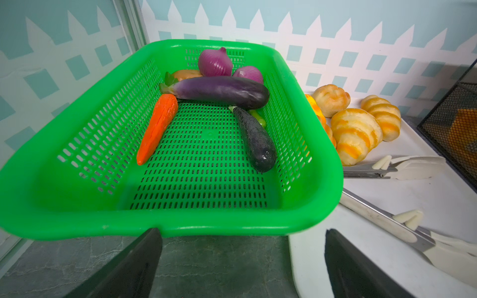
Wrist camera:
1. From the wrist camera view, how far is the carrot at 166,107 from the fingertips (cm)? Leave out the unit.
26.6
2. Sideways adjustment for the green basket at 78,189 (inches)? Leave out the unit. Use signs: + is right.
-6.0
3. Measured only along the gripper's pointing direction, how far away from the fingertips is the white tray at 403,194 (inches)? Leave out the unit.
4.6
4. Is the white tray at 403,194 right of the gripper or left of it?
right
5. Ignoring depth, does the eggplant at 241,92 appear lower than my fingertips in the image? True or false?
False
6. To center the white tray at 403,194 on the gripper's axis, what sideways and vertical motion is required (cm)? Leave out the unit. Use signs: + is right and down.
(23.2, 7.8)
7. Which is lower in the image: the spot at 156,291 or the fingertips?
The spot at 156,291
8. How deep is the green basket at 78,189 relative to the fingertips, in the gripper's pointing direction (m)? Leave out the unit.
0.064
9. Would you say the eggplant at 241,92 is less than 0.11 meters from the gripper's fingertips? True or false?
False
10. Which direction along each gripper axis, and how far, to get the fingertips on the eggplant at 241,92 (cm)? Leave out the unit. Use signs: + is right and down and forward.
(0.3, -3.2, 24.0)
